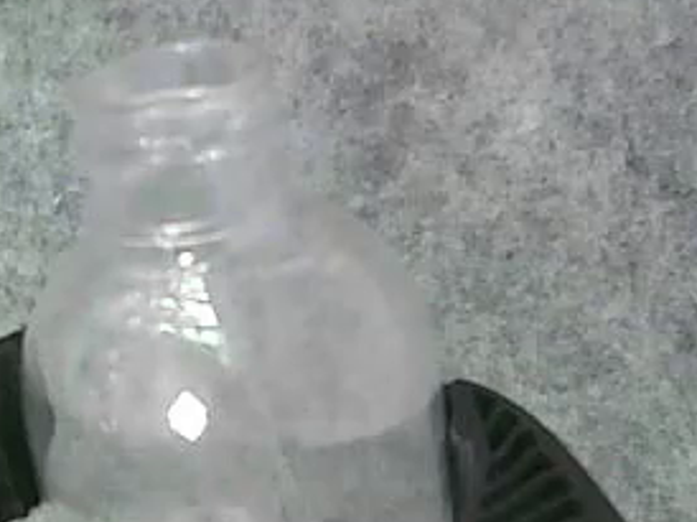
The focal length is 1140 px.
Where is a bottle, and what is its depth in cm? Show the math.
Position in the image: (230, 362)
Endpoints: (36, 449), (437, 421)
Size in pixels = √((437 − 36)² + (449 − 421)²) = 402 px
Real size ≈ 4.5 cm
Distance from the camera = focal length × real size ÷ size in pixels = 1140 × 4.5 ÷ 402 = 12.8 cm
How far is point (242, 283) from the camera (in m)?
0.131
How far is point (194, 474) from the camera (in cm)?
12.7
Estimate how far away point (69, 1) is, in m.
0.171
